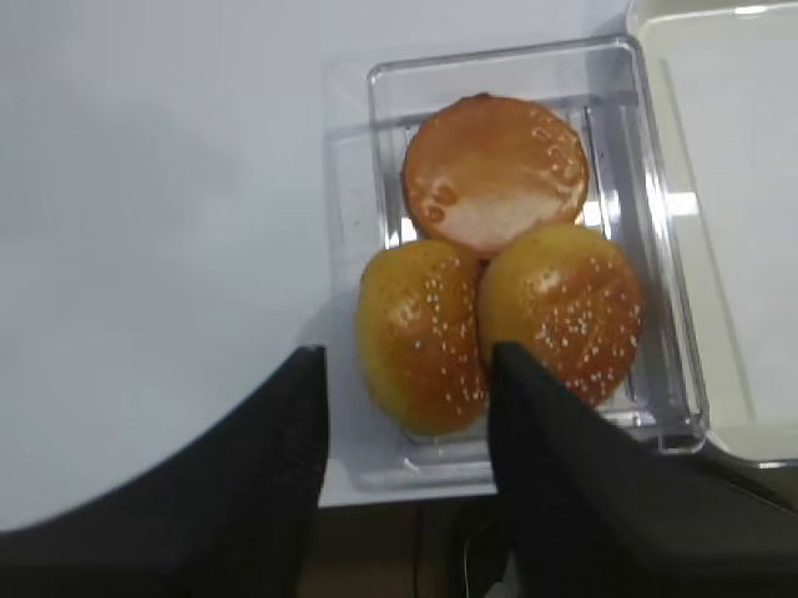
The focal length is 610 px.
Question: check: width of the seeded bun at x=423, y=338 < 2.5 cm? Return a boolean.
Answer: False

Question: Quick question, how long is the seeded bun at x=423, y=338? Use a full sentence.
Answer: Judging from the image, the seeded bun at x=423, y=338 is about 8.4 cm long.

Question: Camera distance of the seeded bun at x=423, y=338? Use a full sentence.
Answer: In this image, the depth of the seeded bun at x=423, y=338 is roughly 25.1 cm.

